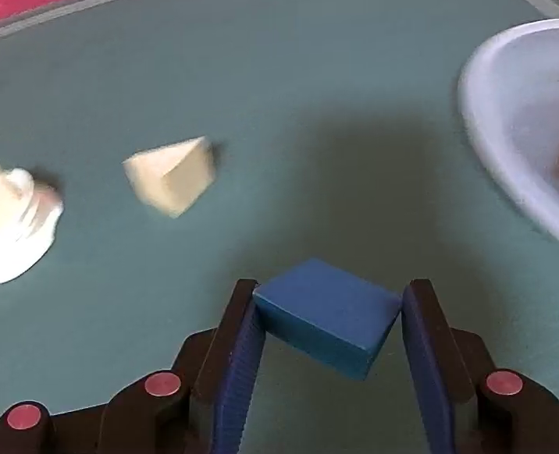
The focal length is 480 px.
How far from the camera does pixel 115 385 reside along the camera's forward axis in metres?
0.189

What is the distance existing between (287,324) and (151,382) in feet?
0.123

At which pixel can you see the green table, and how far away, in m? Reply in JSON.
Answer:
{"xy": [335, 54], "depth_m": 0.322}

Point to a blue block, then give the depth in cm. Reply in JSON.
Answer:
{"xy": [326, 317], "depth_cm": 10.9}

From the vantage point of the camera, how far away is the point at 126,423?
73mm

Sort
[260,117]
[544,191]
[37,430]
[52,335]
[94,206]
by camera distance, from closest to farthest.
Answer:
[37,430] → [544,191] → [52,335] → [94,206] → [260,117]

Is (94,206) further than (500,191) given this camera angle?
Yes

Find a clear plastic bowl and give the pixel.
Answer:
(500, 118)

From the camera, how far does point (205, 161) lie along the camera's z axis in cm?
24.3

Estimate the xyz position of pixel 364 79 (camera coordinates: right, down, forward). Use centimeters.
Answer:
(5.4, -9.5, 29.9)

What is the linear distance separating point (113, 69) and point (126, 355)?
0.236 meters

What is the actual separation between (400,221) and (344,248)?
3.1 centimetres

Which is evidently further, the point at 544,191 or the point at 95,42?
the point at 95,42

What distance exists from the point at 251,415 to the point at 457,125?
0.641 feet

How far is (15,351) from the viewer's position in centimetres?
20.2

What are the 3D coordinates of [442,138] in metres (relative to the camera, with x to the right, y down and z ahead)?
(0.092, -0.049, 0.259)

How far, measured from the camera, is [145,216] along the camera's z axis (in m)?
0.246

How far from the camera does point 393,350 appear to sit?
18.6 centimetres

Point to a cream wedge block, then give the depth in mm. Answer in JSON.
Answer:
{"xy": [172, 175], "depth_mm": 225}

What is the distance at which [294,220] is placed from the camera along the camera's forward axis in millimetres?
234

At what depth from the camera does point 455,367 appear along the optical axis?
86 millimetres
